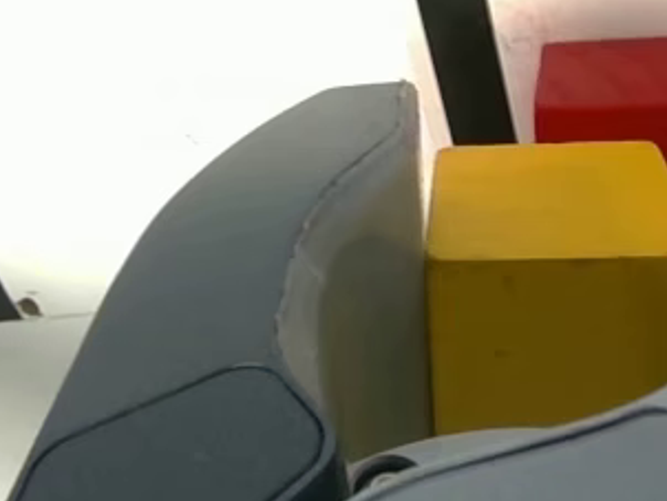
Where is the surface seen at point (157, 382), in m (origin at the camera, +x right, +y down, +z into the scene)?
(-0.015, 0.011, 0.078)

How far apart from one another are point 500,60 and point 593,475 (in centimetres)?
17.6

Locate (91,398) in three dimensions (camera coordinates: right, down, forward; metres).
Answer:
(-0.021, 0.013, 0.079)

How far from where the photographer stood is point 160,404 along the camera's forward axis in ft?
0.251

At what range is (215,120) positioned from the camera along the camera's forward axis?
0.254 meters

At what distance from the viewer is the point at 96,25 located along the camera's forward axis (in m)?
0.246

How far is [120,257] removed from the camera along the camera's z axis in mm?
294

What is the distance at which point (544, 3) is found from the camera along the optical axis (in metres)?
0.209

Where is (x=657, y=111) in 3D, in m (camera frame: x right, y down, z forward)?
(0.069, -0.029, 0.176)

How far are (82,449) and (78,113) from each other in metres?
0.207

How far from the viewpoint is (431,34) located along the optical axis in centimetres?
22.2

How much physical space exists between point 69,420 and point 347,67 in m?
0.171

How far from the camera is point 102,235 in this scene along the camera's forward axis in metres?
0.290

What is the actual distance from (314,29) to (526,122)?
0.206 ft

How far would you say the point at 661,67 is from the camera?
19.1cm

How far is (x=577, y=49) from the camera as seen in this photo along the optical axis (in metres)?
0.209

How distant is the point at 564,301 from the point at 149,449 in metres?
0.062

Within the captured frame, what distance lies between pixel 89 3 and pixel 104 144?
45 millimetres
